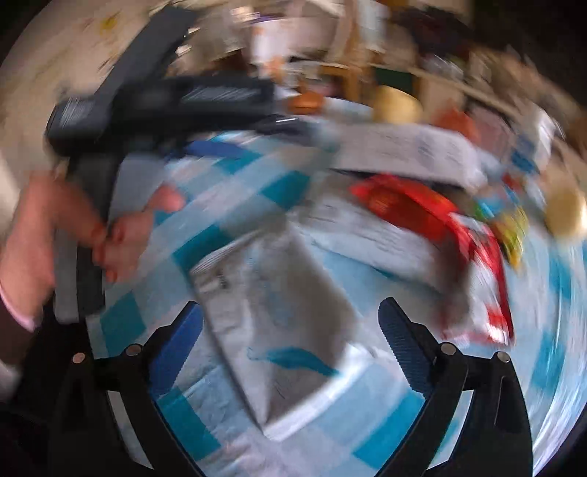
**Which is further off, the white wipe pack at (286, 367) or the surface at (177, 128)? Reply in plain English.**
Of the white wipe pack at (286, 367) and the surface at (177, 128), the one farther from the camera is the white wipe pack at (286, 367).

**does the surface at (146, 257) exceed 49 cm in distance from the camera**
No.

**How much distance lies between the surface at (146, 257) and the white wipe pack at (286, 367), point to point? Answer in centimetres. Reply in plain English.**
The white wipe pack at (286, 367) lies at a distance from the surface at (146, 257) of about 18.7 cm.

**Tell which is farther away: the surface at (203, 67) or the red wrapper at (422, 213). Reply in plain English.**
Between the surface at (203, 67) and the red wrapper at (422, 213), the greater distance from the camera belongs to the surface at (203, 67).

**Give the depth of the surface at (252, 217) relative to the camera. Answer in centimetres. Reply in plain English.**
Looking through the camera, the surface at (252, 217) is about 22.7 cm away.

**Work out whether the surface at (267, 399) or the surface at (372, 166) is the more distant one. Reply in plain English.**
Between the surface at (267, 399) and the surface at (372, 166), the one lying at greater depth is the surface at (372, 166).

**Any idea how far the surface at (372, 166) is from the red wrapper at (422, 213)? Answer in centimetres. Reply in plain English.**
Going straight from the surface at (372, 166) to the red wrapper at (422, 213) covers 6.9 cm.

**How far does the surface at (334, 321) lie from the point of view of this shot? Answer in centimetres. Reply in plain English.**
The camera sees the surface at (334, 321) at a depth of 14.2 cm.

